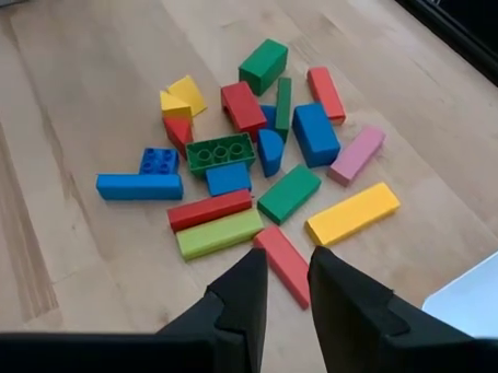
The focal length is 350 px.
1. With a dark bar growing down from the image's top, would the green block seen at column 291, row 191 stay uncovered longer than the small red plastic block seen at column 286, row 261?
no
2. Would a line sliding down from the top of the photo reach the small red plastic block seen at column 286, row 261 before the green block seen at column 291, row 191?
no
